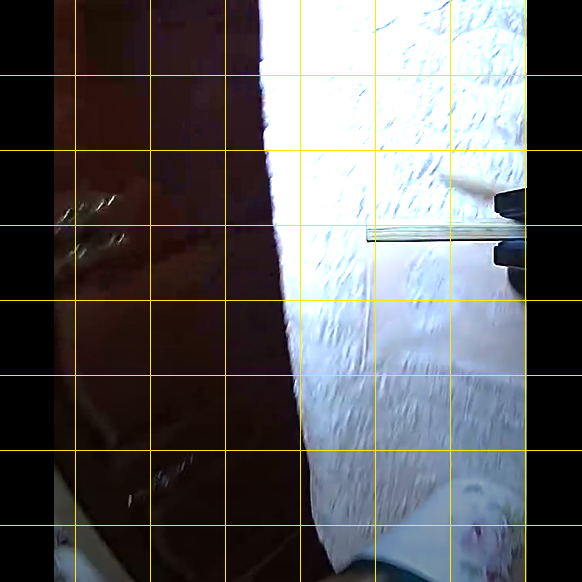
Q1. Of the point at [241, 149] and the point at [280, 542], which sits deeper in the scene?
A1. point at [280, 542]

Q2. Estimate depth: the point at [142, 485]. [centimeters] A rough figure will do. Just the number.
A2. 74

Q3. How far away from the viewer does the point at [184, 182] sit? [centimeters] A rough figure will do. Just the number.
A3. 68

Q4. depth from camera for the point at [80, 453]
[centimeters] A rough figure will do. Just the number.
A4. 65

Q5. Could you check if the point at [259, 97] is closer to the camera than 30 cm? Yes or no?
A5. no

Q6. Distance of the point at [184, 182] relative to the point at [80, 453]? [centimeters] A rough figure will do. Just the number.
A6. 44

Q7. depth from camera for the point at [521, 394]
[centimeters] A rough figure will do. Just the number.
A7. 28

